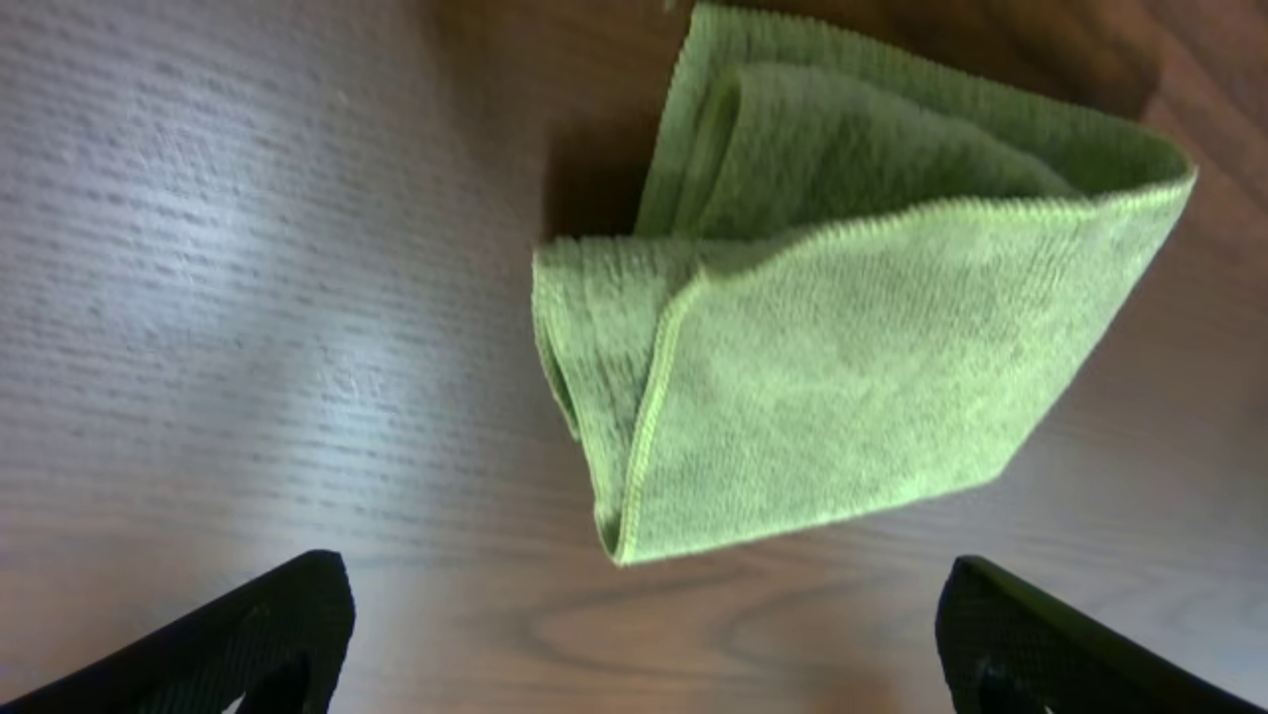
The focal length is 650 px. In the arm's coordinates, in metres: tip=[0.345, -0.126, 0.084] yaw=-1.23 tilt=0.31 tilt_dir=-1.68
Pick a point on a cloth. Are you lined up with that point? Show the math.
Cloth: at (817, 346)
Going straight down, the gripper lands at: (554, 346)
Error right in the picture: about 0.059 m
Error up in the picture: about 0.000 m
Picture right, in the arm's axes = (cos(yaw), sin(yaw)) = (cos(-1.23), sin(-1.23)) = (0.334, -0.942)
Picture up, in the arm's axes = (-sin(yaw), cos(yaw)) = (0.942, 0.334)
Move = error right * picture right + error up * picture up = 0.059 * (0.334, -0.942) + 0.000 * (0.942, 0.334) = (0.020, -0.056) m
New position = tip + move = (0.345, -0.126) + (0.020, -0.056) = (0.365, -0.182) m
Distance to move = sqrt(0.020^2 + (-0.056)^2) = 0.059 m
Lined up (within 0.02 m)? 0.059 >= 0.02, so no
